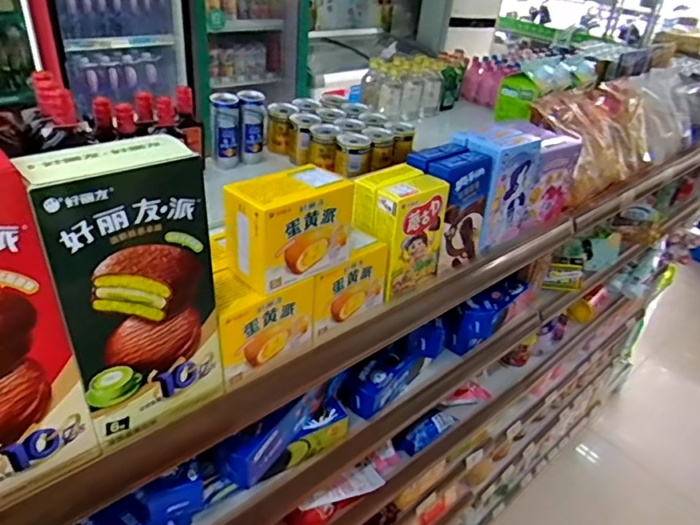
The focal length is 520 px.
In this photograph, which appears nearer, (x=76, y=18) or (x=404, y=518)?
(x=404, y=518)

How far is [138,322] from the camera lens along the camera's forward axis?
38.9 centimetres

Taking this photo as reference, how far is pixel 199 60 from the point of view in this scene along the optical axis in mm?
2363

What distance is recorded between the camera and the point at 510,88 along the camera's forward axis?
0.935 m

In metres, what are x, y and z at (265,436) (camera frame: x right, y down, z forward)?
(-0.093, 0.190, 0.571)

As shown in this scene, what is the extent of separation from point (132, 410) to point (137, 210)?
172mm

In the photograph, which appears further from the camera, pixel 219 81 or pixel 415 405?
pixel 219 81

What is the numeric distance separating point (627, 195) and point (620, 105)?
0.214m

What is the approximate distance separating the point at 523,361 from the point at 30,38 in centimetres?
191.8

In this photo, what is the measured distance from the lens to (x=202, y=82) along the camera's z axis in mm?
2472

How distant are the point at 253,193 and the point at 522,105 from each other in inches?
24.16

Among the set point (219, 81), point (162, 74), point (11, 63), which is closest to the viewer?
point (11, 63)

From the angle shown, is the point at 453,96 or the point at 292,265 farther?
the point at 453,96

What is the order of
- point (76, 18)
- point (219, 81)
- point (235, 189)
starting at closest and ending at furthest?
point (235, 189)
point (76, 18)
point (219, 81)

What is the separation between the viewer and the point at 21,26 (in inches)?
70.32

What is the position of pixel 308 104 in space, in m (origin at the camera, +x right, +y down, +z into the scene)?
(-0.090, -0.340, 1.126)

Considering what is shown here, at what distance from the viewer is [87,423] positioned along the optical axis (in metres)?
0.399

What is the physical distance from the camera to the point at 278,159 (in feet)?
3.584

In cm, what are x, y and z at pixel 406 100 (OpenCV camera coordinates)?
(13.6, -39.4, 127.4)

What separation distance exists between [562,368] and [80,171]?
145.2cm

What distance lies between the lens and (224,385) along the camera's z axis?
47.9cm

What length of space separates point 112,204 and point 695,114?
5.356 feet

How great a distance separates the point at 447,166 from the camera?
0.631 m
